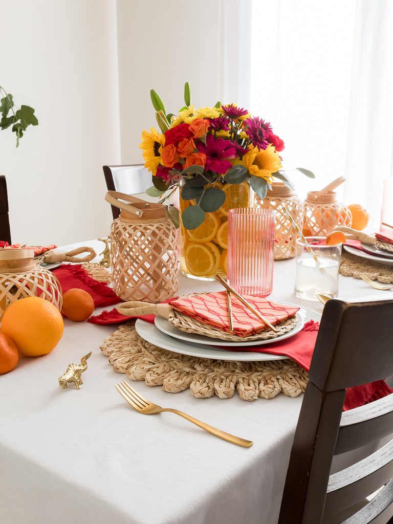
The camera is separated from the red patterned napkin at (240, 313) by 112.0 cm.
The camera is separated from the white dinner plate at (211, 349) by 104.7 cm.
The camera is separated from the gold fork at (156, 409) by 93.6 cm.
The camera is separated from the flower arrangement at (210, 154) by 134.3 cm.
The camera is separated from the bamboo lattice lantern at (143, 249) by 126.5 cm.
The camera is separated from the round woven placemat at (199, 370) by 101.8 cm.
